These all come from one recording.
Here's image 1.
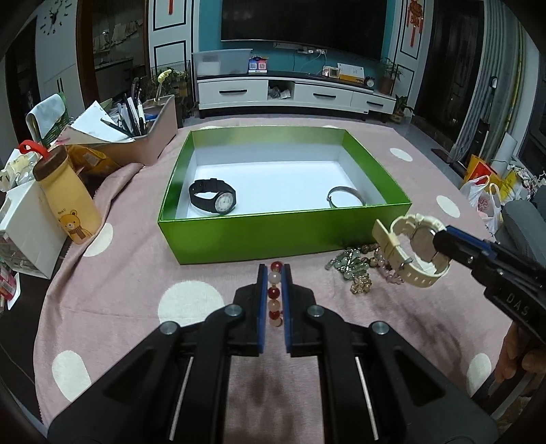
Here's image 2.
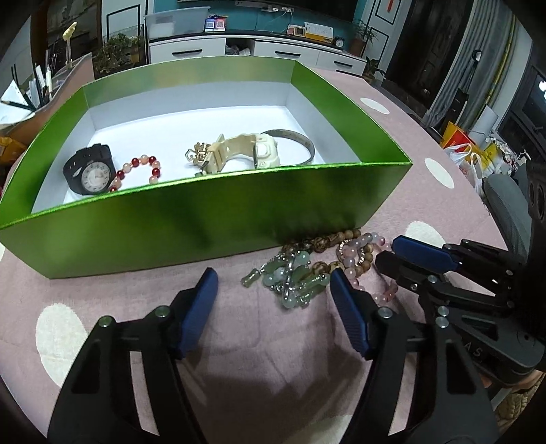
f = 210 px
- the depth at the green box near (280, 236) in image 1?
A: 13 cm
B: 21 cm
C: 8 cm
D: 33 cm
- B
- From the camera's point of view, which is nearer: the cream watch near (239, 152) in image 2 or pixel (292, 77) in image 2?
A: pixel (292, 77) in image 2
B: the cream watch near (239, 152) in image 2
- B
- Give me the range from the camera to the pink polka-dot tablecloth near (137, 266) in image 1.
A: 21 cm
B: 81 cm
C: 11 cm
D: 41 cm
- A
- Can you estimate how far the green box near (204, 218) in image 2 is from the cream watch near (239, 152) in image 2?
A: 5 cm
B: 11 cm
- B
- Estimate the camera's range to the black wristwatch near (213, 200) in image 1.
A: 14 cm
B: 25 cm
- B
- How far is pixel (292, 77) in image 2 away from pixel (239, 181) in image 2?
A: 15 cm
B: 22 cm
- B
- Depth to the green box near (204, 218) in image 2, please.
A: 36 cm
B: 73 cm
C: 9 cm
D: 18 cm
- C
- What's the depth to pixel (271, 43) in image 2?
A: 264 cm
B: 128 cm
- B
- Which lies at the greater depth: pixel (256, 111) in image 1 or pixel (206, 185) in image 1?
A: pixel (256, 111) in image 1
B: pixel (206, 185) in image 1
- A
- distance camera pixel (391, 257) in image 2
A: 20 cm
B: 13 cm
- B
